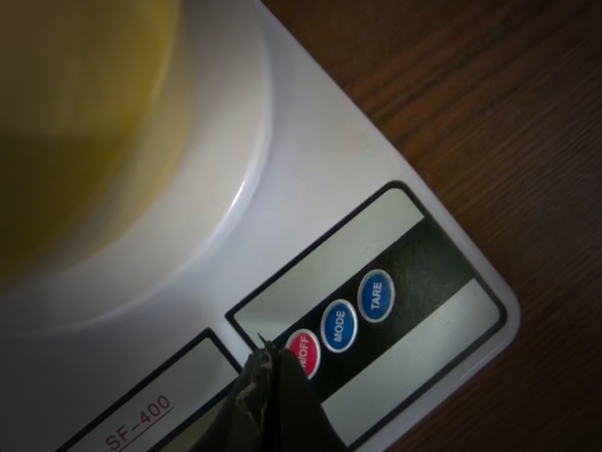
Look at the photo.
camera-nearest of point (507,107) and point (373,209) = point (373,209)
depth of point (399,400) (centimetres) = 12
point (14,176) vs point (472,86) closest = point (14,176)
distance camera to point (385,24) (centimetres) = 16
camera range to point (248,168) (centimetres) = 12
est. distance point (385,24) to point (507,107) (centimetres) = 6
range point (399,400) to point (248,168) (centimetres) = 8
